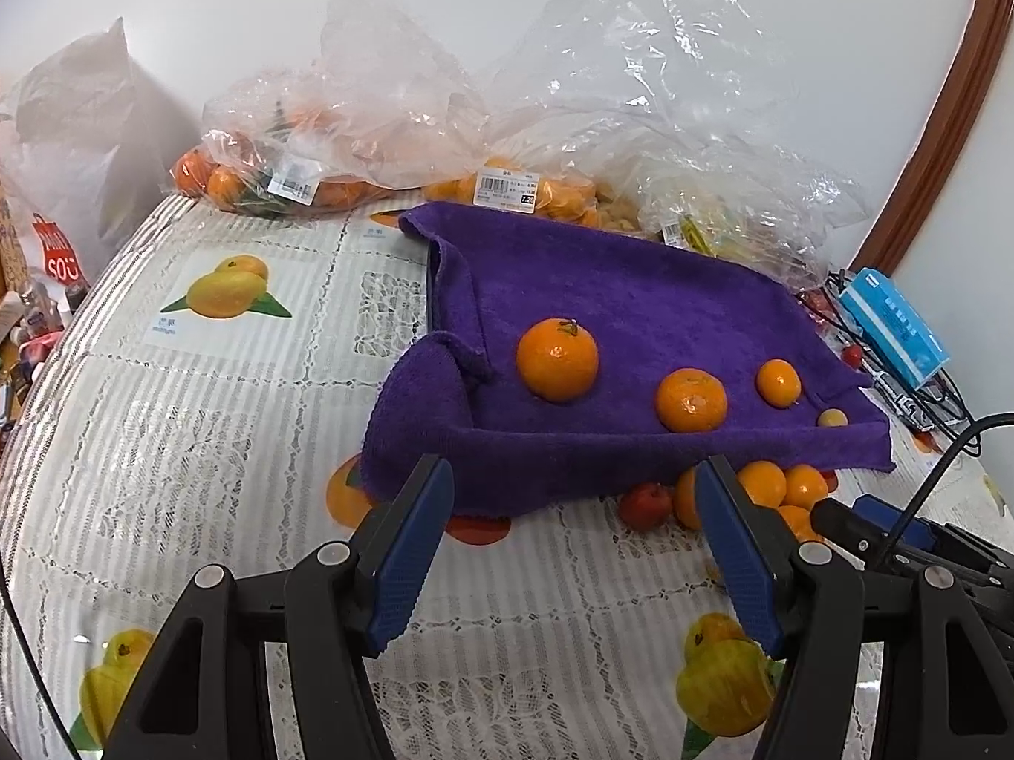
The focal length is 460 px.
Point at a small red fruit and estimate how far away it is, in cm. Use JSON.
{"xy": [645, 505], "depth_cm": 20.2}
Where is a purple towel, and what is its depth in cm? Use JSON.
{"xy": [657, 308], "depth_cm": 36.8}
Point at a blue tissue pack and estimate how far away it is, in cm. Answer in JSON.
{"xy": [888, 321], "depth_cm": 45.2}
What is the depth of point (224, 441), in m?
0.158
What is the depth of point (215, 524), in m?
0.131
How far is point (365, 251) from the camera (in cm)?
29.2
